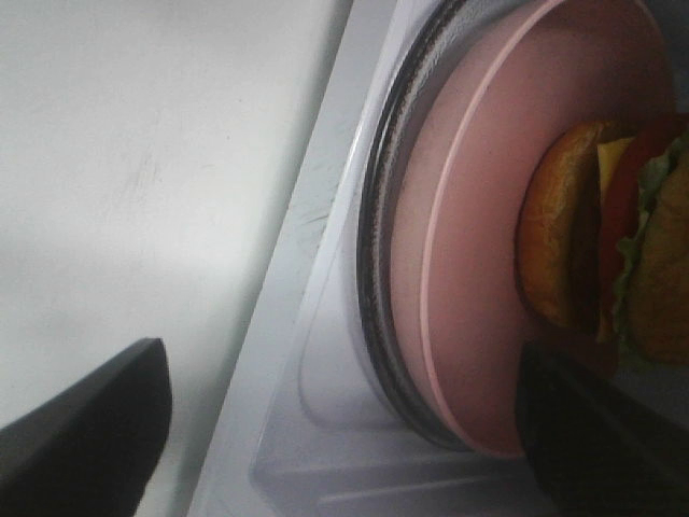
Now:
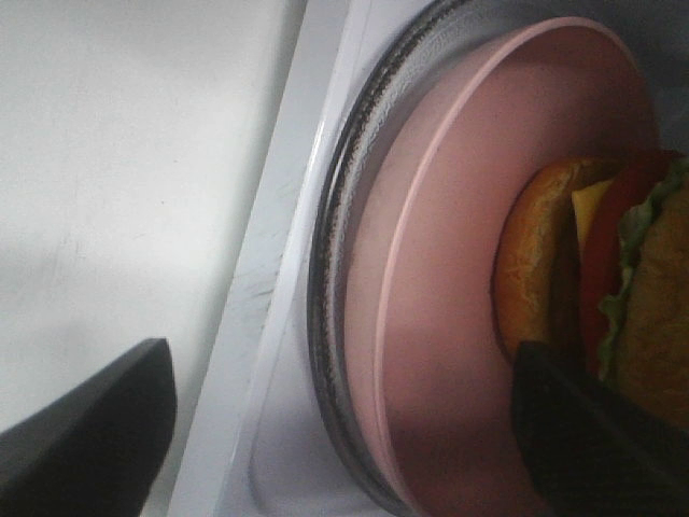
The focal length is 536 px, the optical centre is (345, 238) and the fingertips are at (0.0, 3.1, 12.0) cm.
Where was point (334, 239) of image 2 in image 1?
[384, 173]
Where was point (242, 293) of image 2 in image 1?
[297, 220]
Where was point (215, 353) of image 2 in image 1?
[270, 272]
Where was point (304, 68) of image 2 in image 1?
[361, 19]
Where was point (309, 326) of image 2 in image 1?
[358, 251]
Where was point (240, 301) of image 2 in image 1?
[295, 227]
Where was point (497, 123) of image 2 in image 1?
[532, 83]
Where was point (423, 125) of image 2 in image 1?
[470, 73]
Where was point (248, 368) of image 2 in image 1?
[302, 283]
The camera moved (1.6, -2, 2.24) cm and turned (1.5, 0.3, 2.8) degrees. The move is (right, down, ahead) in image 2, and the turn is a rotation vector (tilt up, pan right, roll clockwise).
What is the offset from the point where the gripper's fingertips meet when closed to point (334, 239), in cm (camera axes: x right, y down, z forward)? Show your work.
In image 1: (384, 173)
Lens distortion: small
Without the rotation = (384, 173) rotated by (-1.5, -0.3, -2.8) degrees = (378, 185)
Parallax in y = 185 - 239 = -54 px
Pixels from centre = 185 - 238 = -53 px
Depth = (focal length · move down - pixels from centre · move ahead) / parallax = (536 · (-2) - (-53) · 2.24) / (-54) = (-1072 - (-118.72)) / (-54) = -953.28 / (-54) = 17.7 cm
Right of the camera = (x - centre x) · depth / focal length = (334 - 345) · 17.7 / 536 = -0.4 cm
Down from the camera = (y - centre y) · depth / focal length = (239 - 238) · 17.7 / 536 = 0.0 cm
Offset = (right, down, depth) - fingertips = (-0.4, 0.0, 17.7) - (0.0, 3.1, 12.0) = (-0.4, -3.1, 5.7) cm
Would the fingertips close on that exact spot? no
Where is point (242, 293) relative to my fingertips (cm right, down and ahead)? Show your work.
In image 1: (297, 220)
Lens distortion: small
Without the rotation = (297, 220) rotated by (-1.5, -0.3, -2.8) degrees = (294, 236)
Parallax in y = 236 - 293 = -57 px
Pixels from centre = 236 - 238 = -2 px
Depth = (focal length · move down - pixels from centre · move ahead) / parallax = (536 · (-2) - (-2) · 2.24) / (-57) = (-1072 - (-4.48)) / (-57) = -1067.52 / (-57) = 18.7 cm
Right of the camera = (x - centre x) · depth / focal length = (242 - 345) · 18.7 / 536 = -3.6 cm
Down from the camera = (y - centre y) · depth / focal length = (293 - 238) · 18.7 / 536 = 1.9 cm
Offset = (right, down, depth) - fingertips = (-3.6, 1.9, 18.7) - (0.0, 3.1, 12.0) = (-3.6, -1.2, 6.7) cm
Would the fingertips close on that exact spot? no
